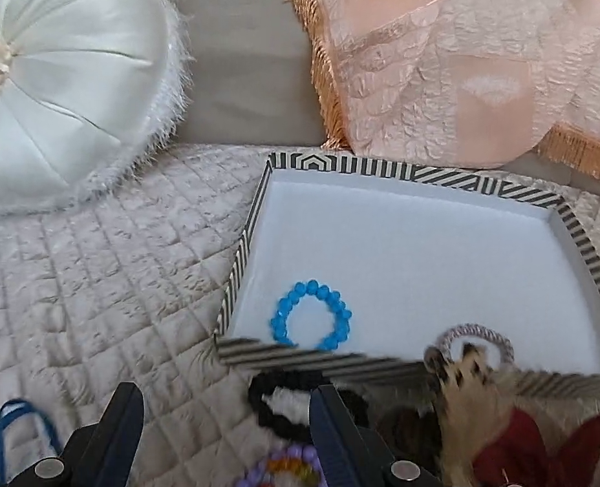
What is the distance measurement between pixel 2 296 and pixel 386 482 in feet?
1.203

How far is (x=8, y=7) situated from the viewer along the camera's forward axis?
0.310 meters

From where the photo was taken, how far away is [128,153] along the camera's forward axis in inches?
15.35

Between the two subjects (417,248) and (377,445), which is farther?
(417,248)

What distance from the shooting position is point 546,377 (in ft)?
0.717

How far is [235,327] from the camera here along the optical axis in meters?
0.275

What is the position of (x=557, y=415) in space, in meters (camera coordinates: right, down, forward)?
(0.196, 0.113, 0.229)

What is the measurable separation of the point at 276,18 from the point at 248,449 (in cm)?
47.0

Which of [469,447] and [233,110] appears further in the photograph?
[233,110]

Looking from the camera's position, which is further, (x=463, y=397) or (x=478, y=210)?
(x=478, y=210)

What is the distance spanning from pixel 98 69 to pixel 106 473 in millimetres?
394

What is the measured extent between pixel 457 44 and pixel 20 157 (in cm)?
50.9

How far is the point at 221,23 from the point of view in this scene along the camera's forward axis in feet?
1.484

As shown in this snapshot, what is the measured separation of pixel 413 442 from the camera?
0.568 feet

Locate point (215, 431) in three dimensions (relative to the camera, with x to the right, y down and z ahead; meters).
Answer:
(-0.049, 0.114, 0.220)

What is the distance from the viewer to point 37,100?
1.102 feet

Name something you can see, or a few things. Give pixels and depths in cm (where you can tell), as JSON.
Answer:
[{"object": "quilted bed", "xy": [101, 296], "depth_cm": 29.9}, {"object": "striped white tray", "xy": [579, 245]}]

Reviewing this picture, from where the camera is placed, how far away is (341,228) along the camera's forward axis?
36.5 cm
